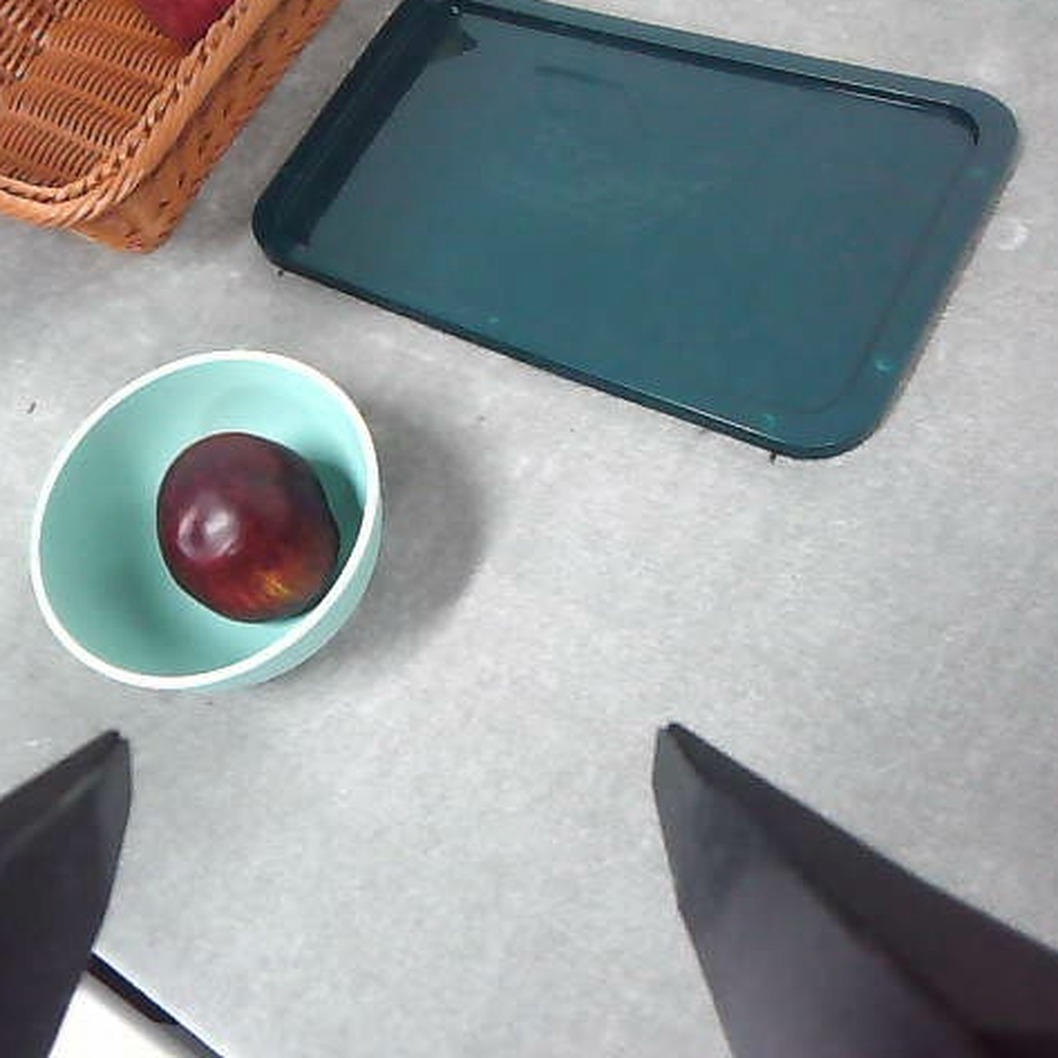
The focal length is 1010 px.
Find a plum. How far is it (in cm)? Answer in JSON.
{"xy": [244, 524], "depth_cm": 32.0}
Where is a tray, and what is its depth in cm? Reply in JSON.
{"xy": [654, 209], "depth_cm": 39.4}
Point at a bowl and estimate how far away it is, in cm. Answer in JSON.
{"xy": [86, 546], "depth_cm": 35.2}
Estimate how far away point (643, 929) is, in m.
0.29
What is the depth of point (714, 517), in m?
0.34
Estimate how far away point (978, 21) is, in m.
0.39
